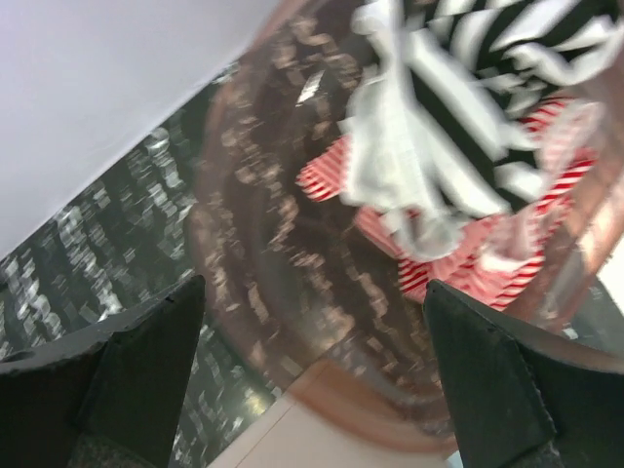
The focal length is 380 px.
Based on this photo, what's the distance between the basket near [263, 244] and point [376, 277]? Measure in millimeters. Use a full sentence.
The estimated distance from point [376, 277] to the basket near [263, 244] is 149 mm.
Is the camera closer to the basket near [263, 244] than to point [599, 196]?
no
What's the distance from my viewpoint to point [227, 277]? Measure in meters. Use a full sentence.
Point [227, 277] is at a depth of 0.507 m.
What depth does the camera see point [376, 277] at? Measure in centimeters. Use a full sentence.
Relative to the camera, point [376, 277] sits at a depth of 43.7 cm.
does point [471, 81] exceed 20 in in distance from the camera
no
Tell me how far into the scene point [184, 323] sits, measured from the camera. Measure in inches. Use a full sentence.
Point [184, 323] lies at roughly 5.0 in from the camera.
